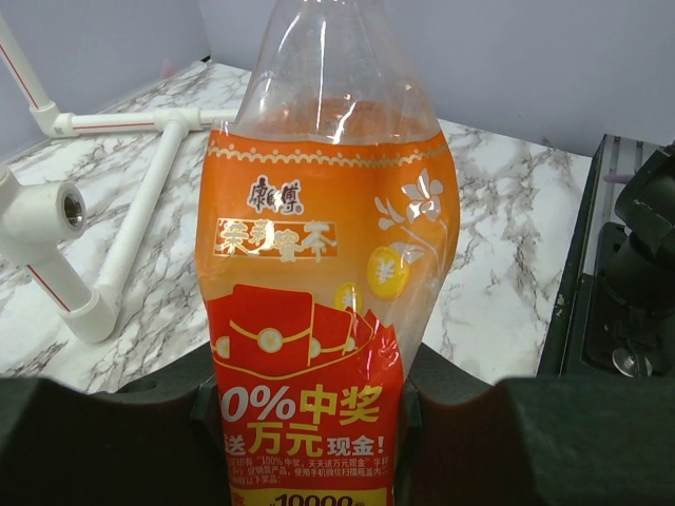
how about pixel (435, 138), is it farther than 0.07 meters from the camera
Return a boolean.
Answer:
true
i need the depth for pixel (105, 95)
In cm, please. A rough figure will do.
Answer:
68
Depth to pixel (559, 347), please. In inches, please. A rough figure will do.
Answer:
15
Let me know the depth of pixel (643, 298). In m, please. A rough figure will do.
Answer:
0.37
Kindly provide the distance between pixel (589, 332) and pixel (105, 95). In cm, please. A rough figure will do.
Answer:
77
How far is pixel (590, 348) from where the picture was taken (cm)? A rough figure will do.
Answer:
36
